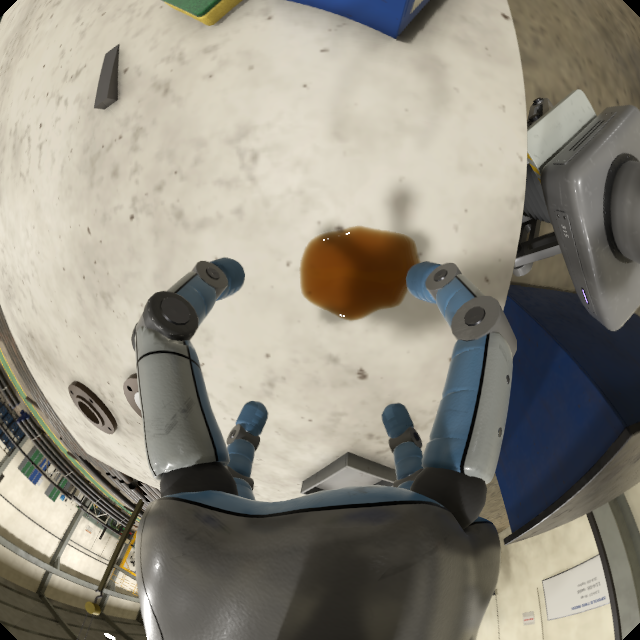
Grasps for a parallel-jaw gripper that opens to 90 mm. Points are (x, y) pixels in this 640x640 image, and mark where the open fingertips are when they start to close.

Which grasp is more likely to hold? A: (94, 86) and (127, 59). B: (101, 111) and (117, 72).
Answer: A

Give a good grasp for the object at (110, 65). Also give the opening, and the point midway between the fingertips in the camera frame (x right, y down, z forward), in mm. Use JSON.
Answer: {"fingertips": [[94, 90], [126, 72]], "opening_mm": 68, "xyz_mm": [-271, -307, 160]}

